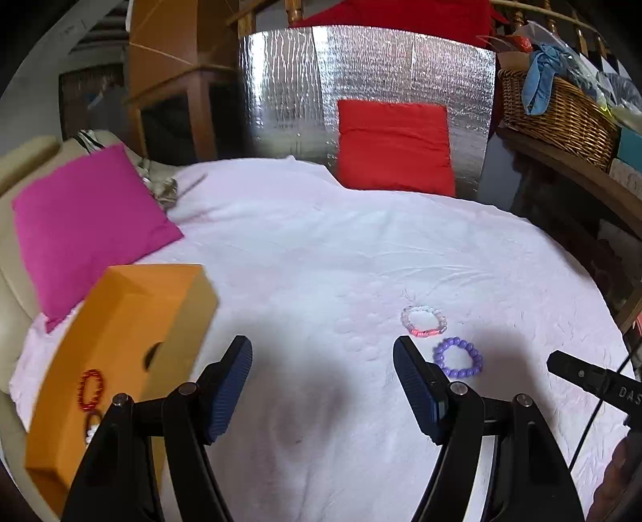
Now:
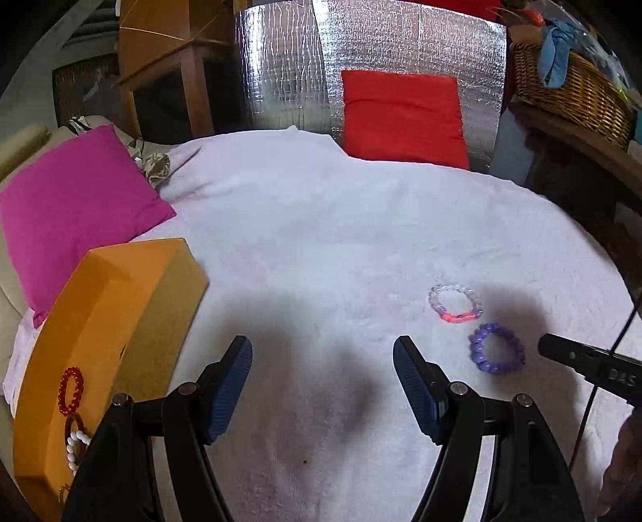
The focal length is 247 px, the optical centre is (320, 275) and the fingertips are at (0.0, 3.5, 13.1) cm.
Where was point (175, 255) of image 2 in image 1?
[194, 279]
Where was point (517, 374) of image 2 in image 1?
[475, 379]
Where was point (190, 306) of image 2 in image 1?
[203, 322]
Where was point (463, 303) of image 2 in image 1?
[431, 321]
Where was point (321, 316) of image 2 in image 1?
[311, 331]
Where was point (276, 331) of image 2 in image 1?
[273, 343]
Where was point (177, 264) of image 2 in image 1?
[196, 287]
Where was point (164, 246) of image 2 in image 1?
[183, 270]
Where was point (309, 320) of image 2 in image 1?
[301, 333]
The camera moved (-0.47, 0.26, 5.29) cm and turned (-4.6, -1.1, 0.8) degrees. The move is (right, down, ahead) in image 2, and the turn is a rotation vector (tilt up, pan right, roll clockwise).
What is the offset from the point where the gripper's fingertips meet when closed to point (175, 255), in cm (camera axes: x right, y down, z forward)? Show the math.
Match in image 1: (194, 279)
Lens distortion: too large to triangulate
Depth ≈ 19.0 cm
Right of the camera ≈ -12.8 cm
Down from the camera ≈ -1.7 cm
Offset = (right, down, depth) - fingertips = (-12.8, -1.7, 19.0) - (0.0, 3.5, 13.1) = (-12.8, -5.2, 5.9) cm
Would closing now pinch that exact spot? no
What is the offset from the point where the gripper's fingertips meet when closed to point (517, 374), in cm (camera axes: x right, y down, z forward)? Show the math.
Match in image 1: (475, 379)
Lens distortion: too large to triangulate
Depth ≈ 15.3 cm
Right of the camera ≈ 17.4 cm
Down from the camera ≈ 8.7 cm
Offset = (right, down, depth) - fingertips = (17.4, 8.7, 15.3) - (0.0, 3.5, 13.1) = (17.4, 5.2, 2.2) cm
Would closing now pinch that exact spot? no
